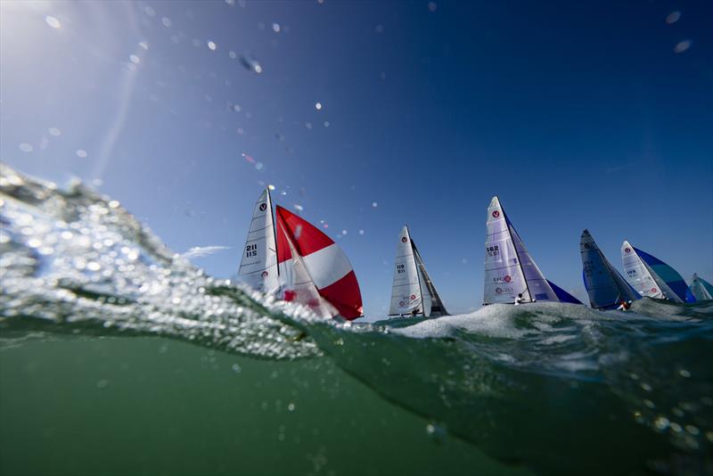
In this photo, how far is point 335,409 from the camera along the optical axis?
3242mm

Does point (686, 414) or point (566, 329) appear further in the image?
point (566, 329)

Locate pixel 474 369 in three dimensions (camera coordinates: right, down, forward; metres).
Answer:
(1.54, 1.71, 3.41)

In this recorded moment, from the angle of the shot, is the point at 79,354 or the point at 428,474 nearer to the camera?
the point at 428,474

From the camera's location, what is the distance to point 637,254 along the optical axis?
68.6 feet

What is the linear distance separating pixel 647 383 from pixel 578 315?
4840 mm

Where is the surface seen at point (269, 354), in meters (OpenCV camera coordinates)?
(-1.40, 1.88, 4.22)

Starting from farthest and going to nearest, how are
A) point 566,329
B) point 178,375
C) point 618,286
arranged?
point 618,286 > point 566,329 > point 178,375

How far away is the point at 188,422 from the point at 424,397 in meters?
2.99

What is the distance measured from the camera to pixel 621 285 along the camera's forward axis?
1664cm

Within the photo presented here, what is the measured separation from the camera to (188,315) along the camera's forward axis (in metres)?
4.34

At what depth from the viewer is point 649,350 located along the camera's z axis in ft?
11.2

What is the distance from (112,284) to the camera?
4051 mm

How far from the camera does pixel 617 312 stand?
8539 millimetres

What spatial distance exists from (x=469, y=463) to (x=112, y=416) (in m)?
4.63

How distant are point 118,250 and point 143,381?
2232 millimetres

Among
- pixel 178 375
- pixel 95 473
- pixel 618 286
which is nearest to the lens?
pixel 95 473

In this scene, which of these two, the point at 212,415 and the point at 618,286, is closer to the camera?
the point at 212,415

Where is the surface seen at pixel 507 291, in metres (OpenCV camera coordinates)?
(8.35, 2.93, 14.46)

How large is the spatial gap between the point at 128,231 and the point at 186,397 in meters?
2.71

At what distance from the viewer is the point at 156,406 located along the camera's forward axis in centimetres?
373

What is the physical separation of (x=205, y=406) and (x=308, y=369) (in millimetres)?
1401

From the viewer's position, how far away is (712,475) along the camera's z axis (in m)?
1.70
